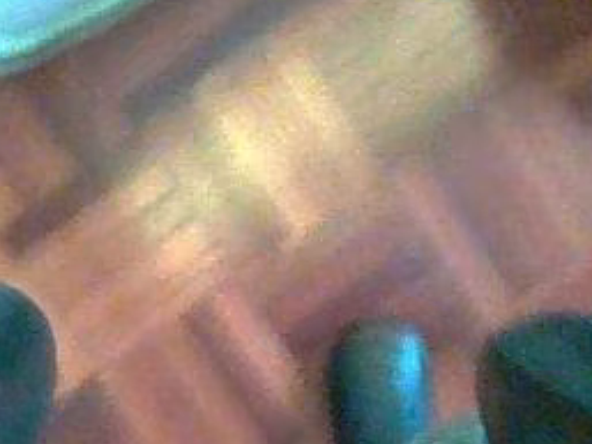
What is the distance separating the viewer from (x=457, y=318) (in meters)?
0.626

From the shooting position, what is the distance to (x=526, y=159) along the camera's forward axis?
62.9 centimetres

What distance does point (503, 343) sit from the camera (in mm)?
101

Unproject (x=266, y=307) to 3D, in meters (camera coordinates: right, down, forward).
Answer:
(-0.021, 0.059, 0.624)

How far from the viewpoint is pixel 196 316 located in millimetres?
623

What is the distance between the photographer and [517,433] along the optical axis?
95 mm

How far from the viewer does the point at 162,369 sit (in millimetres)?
621

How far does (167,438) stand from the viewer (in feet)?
2.033

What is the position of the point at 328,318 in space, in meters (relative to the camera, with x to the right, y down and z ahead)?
(0.021, 0.066, 0.625)

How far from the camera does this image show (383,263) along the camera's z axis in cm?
62.6

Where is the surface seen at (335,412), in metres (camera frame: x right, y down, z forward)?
(0.026, 0.130, 0.621)

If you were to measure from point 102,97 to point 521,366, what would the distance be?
1.814ft

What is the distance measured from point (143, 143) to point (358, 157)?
144 millimetres

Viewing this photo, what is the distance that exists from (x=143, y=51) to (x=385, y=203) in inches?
7.49

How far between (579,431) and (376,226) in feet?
1.795

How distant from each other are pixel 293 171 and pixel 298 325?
104 mm

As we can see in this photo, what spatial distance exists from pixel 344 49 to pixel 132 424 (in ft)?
0.954

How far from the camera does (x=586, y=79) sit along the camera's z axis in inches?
24.82
